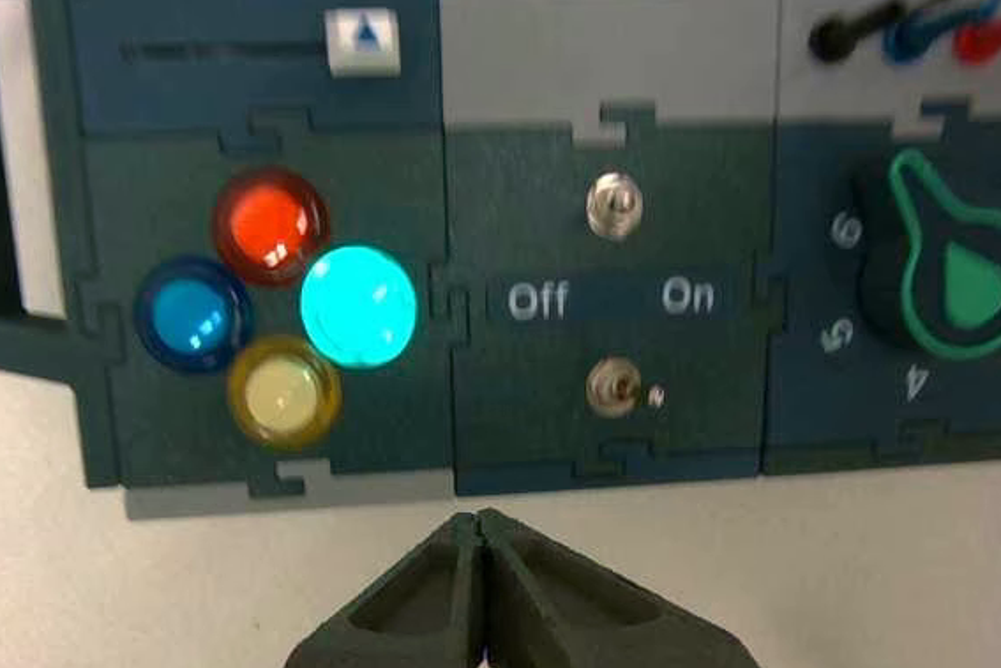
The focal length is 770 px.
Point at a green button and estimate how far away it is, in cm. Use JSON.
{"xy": [361, 306], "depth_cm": 22.0}
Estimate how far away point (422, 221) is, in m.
0.220
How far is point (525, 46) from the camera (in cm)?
21.4
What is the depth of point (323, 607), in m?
0.329
